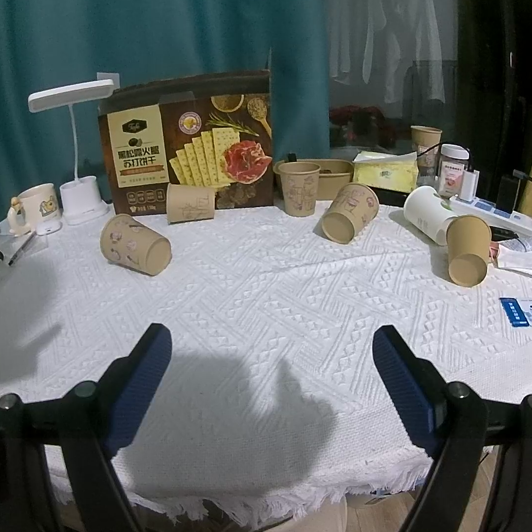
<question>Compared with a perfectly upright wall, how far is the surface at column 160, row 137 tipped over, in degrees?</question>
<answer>1°.</answer>
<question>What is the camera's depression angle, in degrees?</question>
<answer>34°.</answer>
